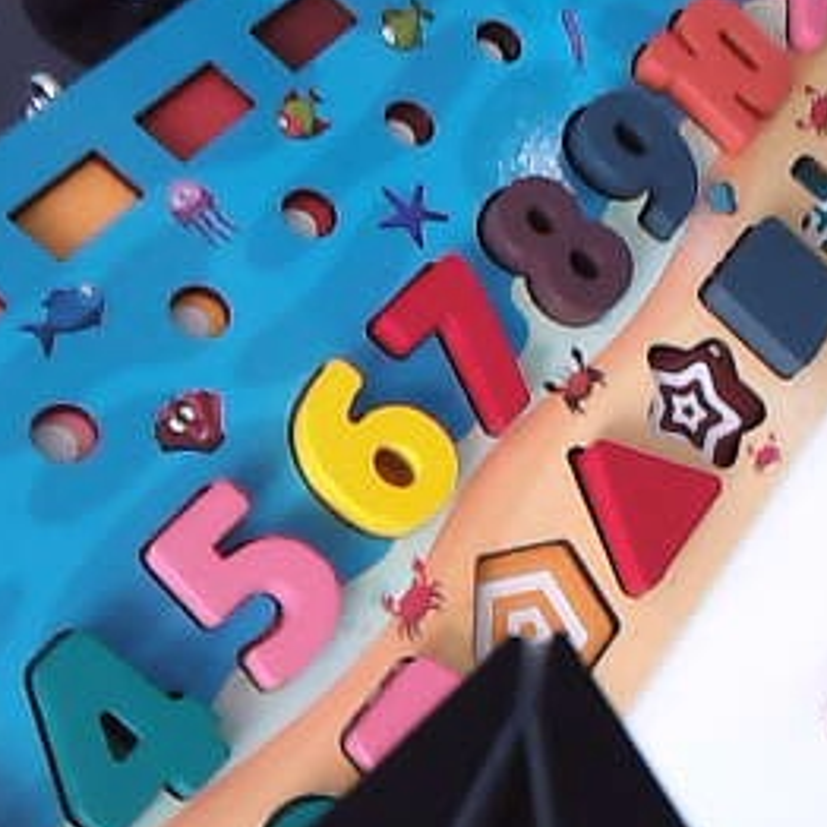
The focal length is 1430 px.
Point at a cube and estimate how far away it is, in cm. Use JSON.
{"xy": [781, 295], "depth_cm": 35.8}
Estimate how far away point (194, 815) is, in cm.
26.1
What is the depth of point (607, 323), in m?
0.339
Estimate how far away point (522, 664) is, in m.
0.108
